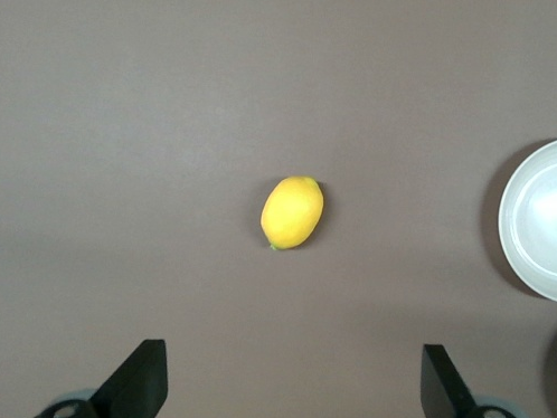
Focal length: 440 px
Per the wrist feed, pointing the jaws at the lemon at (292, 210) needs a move up.
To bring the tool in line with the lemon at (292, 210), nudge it left.
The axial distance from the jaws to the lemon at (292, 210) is 30 centimetres.
